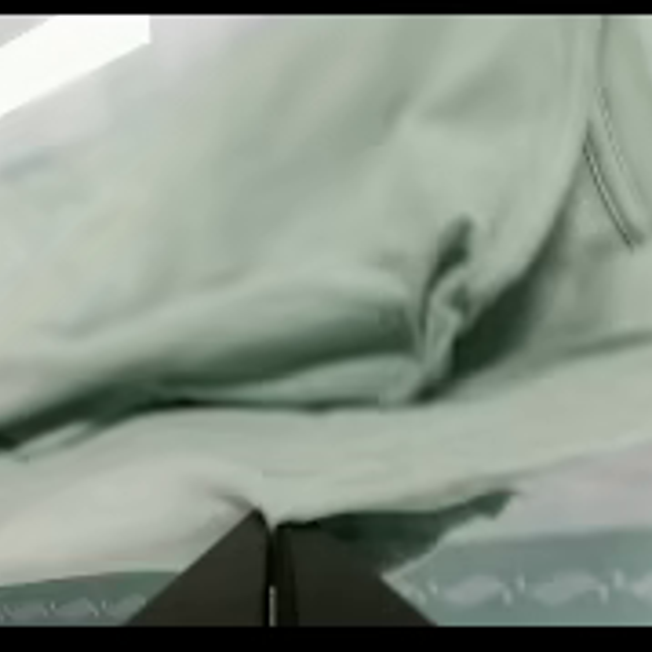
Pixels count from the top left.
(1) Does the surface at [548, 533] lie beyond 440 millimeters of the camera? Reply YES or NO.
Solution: NO
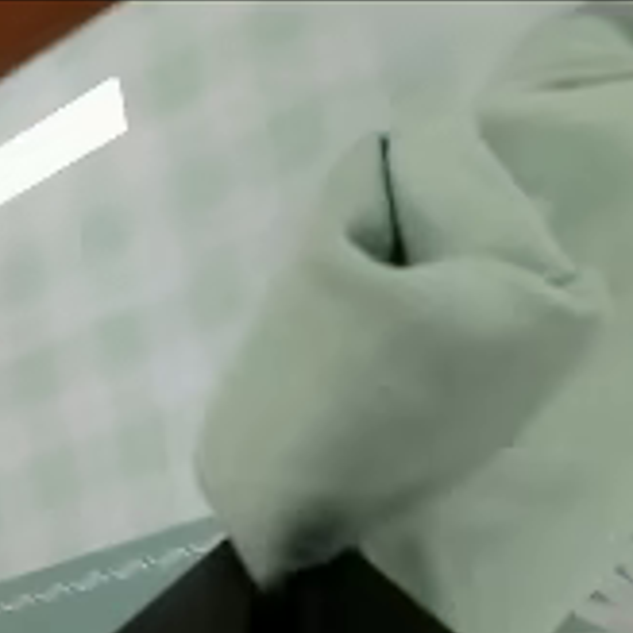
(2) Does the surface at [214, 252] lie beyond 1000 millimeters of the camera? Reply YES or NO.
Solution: NO
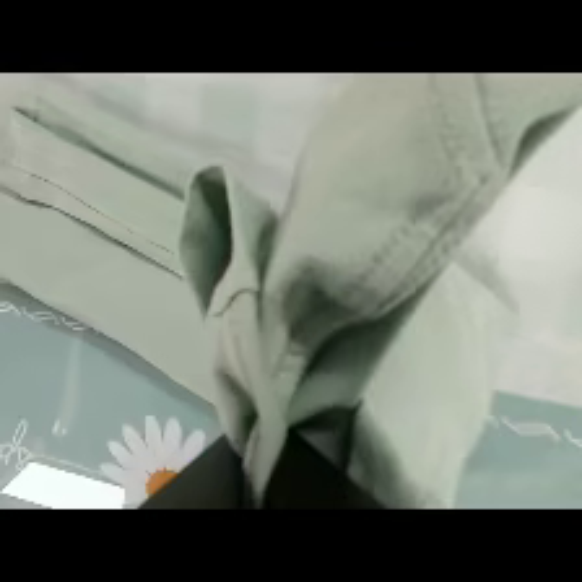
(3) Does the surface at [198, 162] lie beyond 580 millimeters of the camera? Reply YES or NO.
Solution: NO
